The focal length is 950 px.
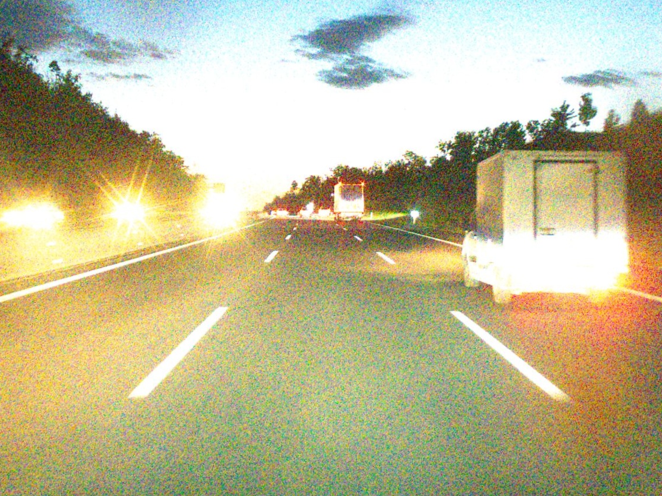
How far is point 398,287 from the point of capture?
1780cm

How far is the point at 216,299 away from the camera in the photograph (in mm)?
15234

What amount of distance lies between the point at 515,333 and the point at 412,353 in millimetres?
1899

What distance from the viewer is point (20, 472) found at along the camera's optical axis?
544 cm

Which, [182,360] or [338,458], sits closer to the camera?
[338,458]

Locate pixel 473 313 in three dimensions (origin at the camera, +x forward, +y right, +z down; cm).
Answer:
(1368, 205, 90)

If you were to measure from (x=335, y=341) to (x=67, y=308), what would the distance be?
5.01 meters

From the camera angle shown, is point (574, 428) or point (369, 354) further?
point (369, 354)

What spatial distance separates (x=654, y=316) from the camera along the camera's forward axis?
43.7 ft

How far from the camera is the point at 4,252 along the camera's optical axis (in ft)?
63.5

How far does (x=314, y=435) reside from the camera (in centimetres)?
638

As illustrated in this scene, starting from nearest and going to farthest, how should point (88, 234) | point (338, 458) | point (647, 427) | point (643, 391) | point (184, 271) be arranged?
point (338, 458), point (647, 427), point (643, 391), point (184, 271), point (88, 234)

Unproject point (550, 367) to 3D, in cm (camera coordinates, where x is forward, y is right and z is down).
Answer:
(903, 209, 108)

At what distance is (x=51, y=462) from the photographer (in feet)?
18.7

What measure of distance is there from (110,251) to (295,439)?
22.9 meters

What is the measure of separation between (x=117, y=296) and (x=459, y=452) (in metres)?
10.7

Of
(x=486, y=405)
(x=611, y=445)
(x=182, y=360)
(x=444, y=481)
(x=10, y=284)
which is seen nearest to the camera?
(x=444, y=481)

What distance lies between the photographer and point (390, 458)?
5758 millimetres

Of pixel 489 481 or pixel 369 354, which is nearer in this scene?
pixel 489 481

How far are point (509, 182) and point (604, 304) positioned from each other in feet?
7.38

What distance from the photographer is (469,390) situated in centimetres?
800

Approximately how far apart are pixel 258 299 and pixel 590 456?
9.81 metres

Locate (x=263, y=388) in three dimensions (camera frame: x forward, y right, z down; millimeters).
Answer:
(8085, -571, 1128)
